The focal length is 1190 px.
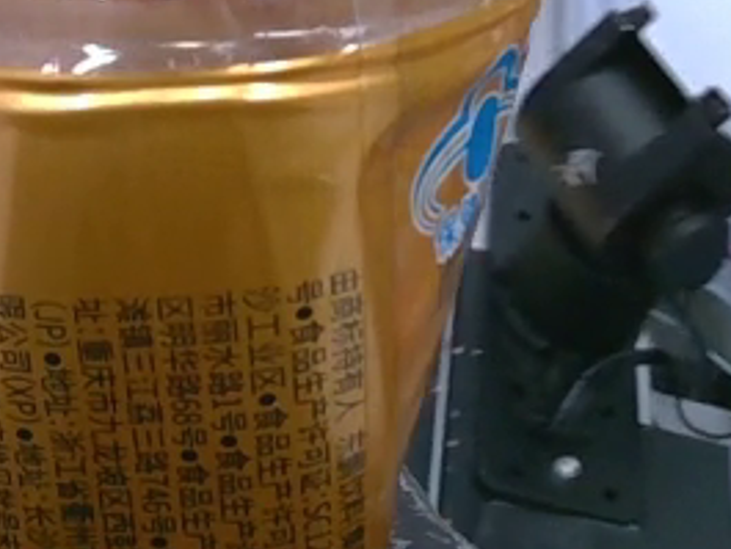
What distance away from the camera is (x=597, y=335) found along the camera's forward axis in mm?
503

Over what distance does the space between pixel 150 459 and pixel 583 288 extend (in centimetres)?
41.2

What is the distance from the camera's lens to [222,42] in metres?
0.072

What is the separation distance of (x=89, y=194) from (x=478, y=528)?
0.410 meters

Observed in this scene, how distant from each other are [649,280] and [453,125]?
389mm

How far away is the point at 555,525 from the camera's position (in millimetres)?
475

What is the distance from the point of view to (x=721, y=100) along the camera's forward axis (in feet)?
1.343

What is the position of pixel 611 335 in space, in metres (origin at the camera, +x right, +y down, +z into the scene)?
(0.101, 0.025, 0.504)

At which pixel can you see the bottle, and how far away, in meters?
[172, 271], 0.078 meters

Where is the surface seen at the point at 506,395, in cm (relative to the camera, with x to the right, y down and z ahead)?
(5.7, 5.0, 50.0)

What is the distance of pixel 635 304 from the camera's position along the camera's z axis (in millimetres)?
488

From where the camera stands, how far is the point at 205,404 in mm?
83

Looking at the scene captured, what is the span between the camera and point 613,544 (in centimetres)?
47.8

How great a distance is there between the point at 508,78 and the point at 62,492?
44 millimetres

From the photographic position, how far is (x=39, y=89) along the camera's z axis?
71mm
